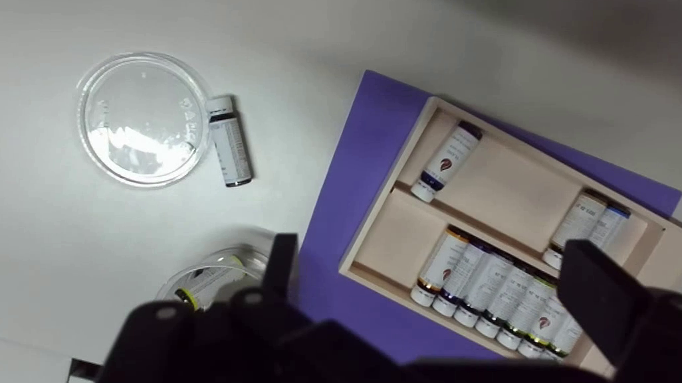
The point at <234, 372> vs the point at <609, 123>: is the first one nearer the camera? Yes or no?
yes
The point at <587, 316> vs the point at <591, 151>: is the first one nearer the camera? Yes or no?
yes
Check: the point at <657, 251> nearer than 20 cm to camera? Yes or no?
no
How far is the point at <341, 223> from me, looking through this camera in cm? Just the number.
46.7
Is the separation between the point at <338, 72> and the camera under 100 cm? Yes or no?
yes
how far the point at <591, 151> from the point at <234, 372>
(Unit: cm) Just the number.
44.6
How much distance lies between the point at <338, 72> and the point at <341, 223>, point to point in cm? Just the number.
14.1
